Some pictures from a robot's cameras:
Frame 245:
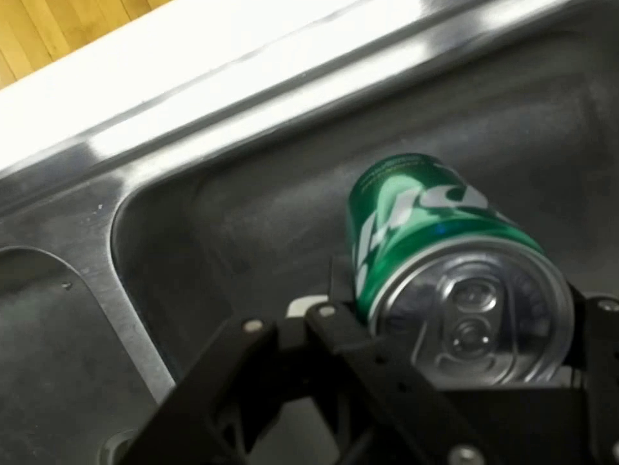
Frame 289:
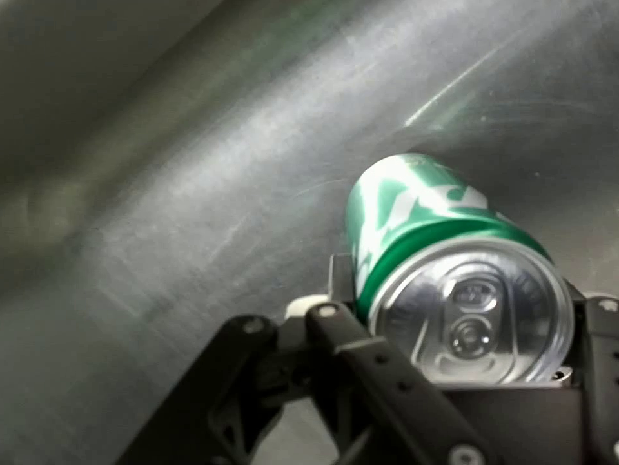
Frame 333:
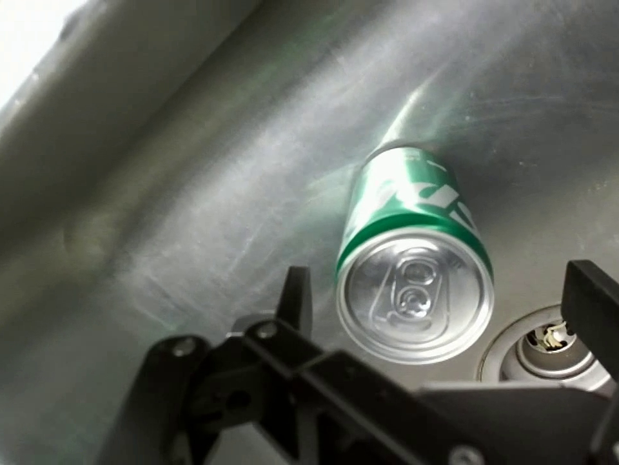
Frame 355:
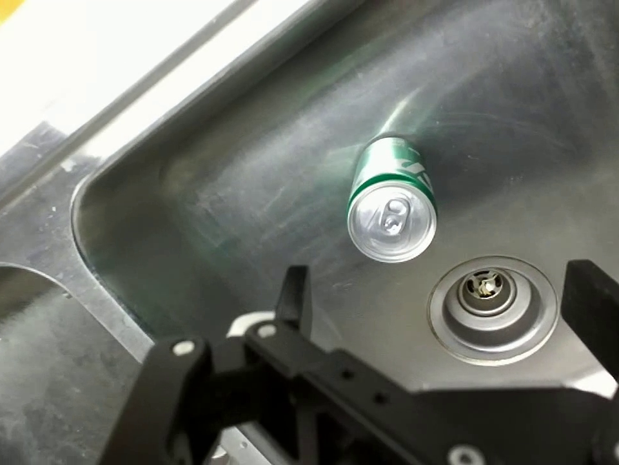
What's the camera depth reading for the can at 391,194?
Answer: 269 millimeters
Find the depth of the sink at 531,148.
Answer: 350 millimeters
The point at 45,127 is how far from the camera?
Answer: 268 millimeters
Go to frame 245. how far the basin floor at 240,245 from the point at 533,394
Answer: 336 millimeters
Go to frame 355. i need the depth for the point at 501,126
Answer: 347 millimeters
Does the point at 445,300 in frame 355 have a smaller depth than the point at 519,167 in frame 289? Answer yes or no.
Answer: no
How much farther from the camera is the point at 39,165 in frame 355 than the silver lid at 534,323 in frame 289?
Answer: 153 millimeters
